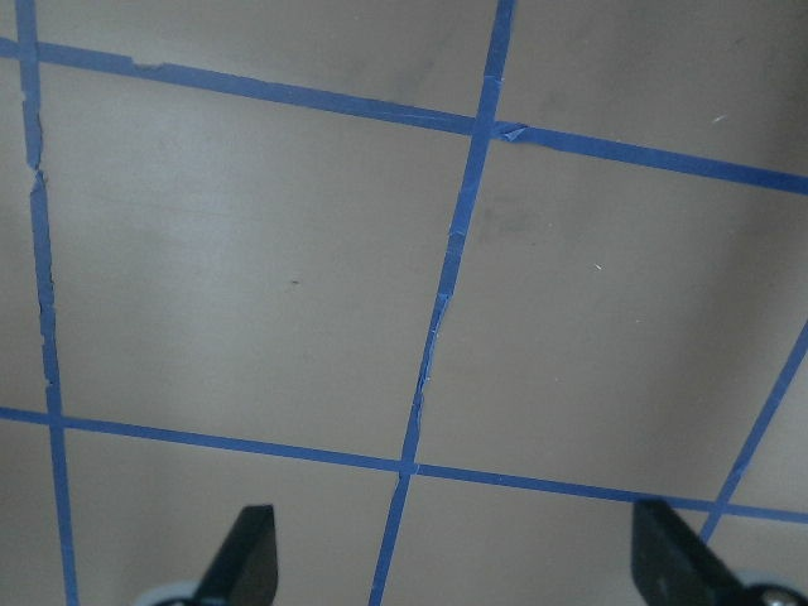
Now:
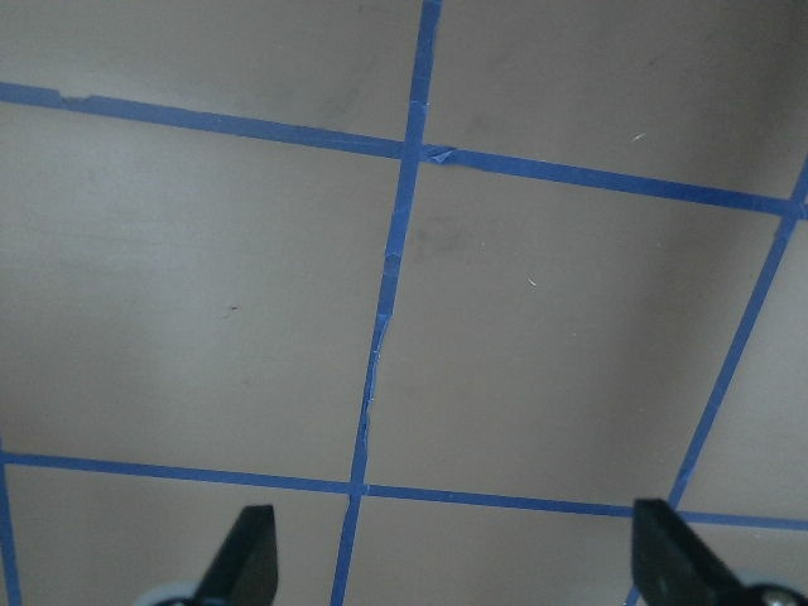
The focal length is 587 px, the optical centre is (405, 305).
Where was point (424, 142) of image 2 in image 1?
[496, 118]
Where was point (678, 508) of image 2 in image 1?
[730, 501]
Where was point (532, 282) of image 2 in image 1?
[597, 265]
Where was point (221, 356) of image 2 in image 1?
[280, 330]
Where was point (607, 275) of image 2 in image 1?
[676, 261]
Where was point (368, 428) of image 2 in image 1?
[421, 408]
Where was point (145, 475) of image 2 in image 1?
[200, 445]
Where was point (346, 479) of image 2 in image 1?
[397, 457]
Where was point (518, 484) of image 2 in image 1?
[569, 470]
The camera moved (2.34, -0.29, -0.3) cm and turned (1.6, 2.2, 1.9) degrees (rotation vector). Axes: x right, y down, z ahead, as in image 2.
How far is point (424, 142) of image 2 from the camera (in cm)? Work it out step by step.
Same point in image 1: (496, 118)
Lens distortion: small
With the camera's turn undone = (496, 118) rotated by (-1.6, -2.2, -1.9) degrees = (466, 134)
Disparity in x = 466 − 424 = 42 px
Pixels from centre = 466 − 405 = 61 px
Depth = (focal length × move right − pixels from centre × move ahead) ÷ disparity = (587 × 2.34 − 61 × (-0.3)) ÷ 42 = (1373.58 − (-18.3)) ÷ 42 = 1391.88 ÷ 42 = 33.1 cm
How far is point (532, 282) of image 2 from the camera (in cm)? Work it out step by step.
Same point in image 1: (597, 265)
Lens distortion: small
With the camera's turn undone = (597, 265) rotated by (-1.6, -2.2, -1.9) degrees = (571, 276)
Disparity in x = 571 − 532 = 39 px
Pixels from centre = 571 − 405 = 166 px
Depth = (focal length × move right − pixels from centre × move ahead) ÷ disparity = (587 × 2.34 − 166 × (-0.3)) ÷ 39 = (1373.58 − (-49.8)) ÷ 39 = 1423.38 ÷ 39 = 36.5 cm
